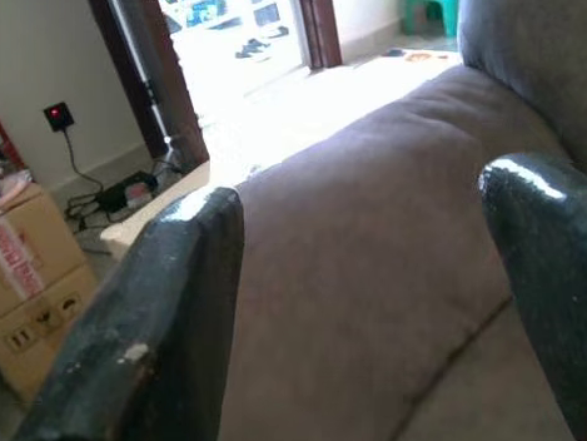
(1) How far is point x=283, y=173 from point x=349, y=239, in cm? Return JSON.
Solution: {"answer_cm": 11.7}
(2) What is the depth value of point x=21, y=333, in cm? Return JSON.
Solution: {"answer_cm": 104.4}
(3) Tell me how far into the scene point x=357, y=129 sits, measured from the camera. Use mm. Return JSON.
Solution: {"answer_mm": 603}
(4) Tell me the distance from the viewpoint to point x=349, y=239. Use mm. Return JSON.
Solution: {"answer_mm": 447}
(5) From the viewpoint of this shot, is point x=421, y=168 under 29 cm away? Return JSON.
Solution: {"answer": false}
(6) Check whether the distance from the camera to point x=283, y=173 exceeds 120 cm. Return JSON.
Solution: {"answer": false}
